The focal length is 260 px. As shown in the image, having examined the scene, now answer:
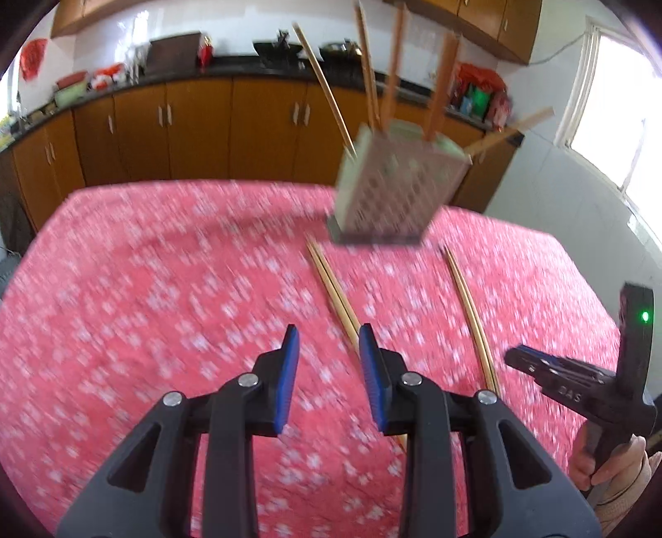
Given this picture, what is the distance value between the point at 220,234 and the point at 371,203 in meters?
0.174

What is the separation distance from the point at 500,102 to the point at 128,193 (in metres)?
2.174

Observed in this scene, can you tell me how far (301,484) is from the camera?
0.409 ft

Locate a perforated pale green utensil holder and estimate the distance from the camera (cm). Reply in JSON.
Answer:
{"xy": [393, 186], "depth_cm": 25.1}

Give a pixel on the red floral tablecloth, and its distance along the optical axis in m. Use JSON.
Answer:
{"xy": [165, 289], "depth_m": 0.206}

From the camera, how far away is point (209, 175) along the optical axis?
4.348ft

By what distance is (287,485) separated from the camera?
0.402ft

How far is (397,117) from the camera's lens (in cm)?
121.7

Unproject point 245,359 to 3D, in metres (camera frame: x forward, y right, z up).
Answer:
(0.183, -0.066, -0.070)

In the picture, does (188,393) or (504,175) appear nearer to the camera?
(188,393)

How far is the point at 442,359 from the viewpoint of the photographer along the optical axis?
8.52 inches

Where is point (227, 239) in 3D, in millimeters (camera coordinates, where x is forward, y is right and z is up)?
(270, -115, 35)

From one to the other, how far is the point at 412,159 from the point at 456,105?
1.954 metres

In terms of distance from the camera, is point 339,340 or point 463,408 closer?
point 463,408

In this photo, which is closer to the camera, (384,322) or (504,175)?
(384,322)

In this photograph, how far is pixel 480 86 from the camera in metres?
1.295

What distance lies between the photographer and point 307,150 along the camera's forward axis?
1.328 meters

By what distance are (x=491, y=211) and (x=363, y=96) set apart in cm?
137.2

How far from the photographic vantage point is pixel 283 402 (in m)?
0.075
